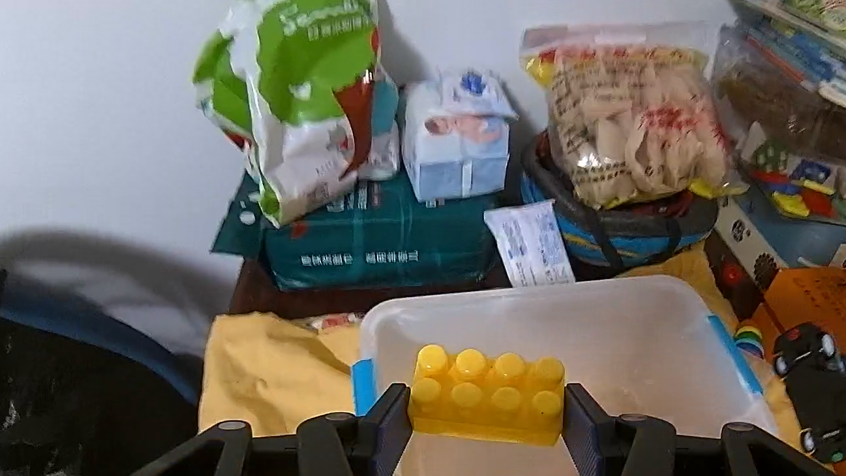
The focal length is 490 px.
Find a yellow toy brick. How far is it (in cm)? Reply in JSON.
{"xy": [486, 396], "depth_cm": 14.4}
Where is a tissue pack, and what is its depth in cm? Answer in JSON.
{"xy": [460, 142], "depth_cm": 50.3}
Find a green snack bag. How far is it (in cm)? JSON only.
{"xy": [291, 83], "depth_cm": 43.7}
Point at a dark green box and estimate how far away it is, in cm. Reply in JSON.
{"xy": [376, 246], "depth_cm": 54.0}
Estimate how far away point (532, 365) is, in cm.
15.0
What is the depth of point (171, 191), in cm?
64.5
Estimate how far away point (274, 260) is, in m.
0.530
